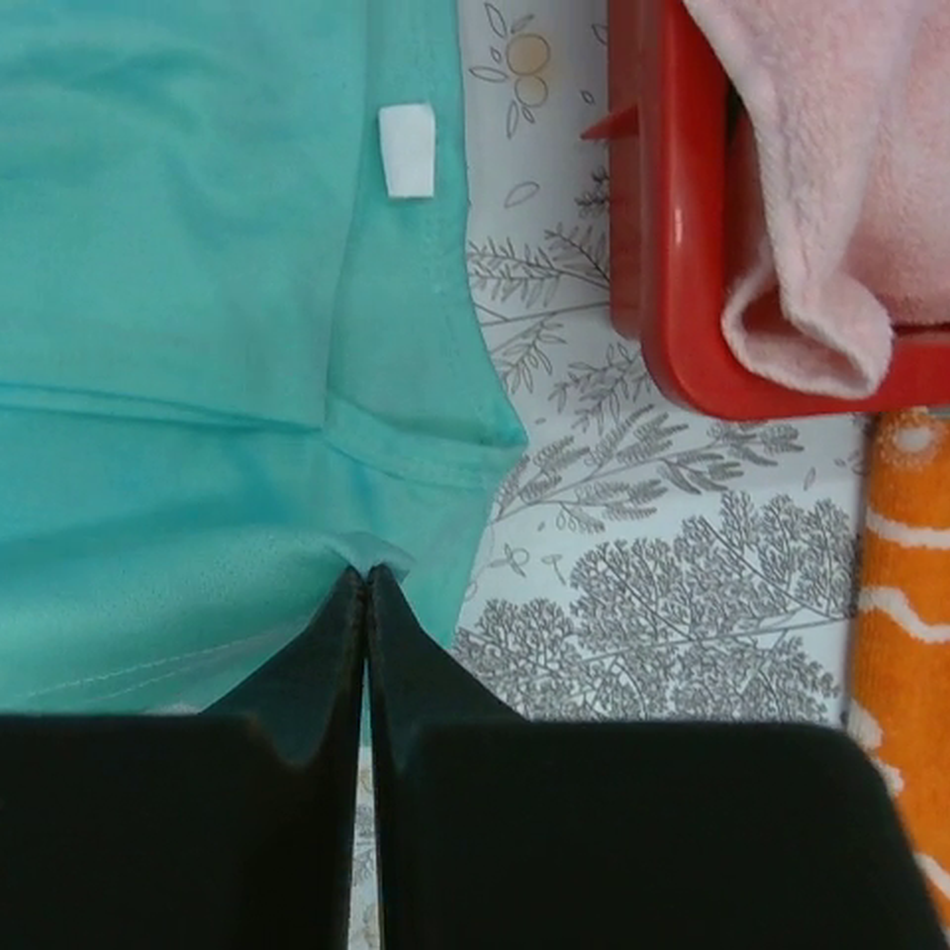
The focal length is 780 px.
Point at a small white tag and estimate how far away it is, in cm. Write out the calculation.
Pixel: (408, 129)
Opposite edges: (406, 106), (412, 197)
Size in the image = sqrt((412 - 406)^2 + (197 - 106)^2) = 91 px
True size: about 2.5 cm
Depth = focal length * true size / size in the image = 780 * 2.5 / 91 = 21.4 cm
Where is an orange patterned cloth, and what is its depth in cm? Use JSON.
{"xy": [929, 664], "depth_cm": 26.2}
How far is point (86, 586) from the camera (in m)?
0.21
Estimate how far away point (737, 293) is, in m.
0.16
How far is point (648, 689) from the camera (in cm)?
27.2
